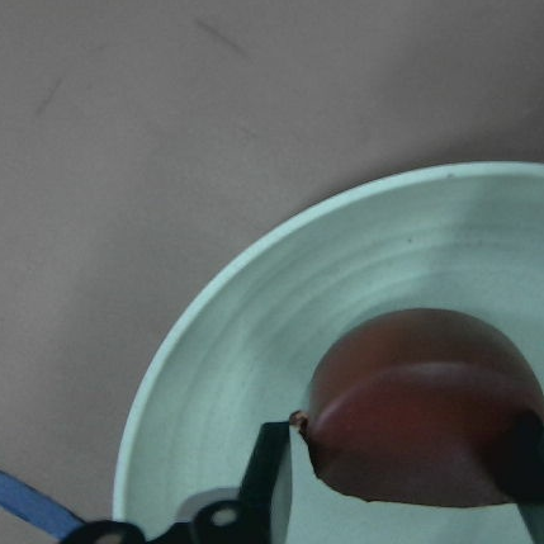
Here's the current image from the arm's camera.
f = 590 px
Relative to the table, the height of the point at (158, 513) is 17 millimeters.
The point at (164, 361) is 26 millimeters above the table.
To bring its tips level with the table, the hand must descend 17 millimeters.
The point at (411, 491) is 40 millimeters above the table.
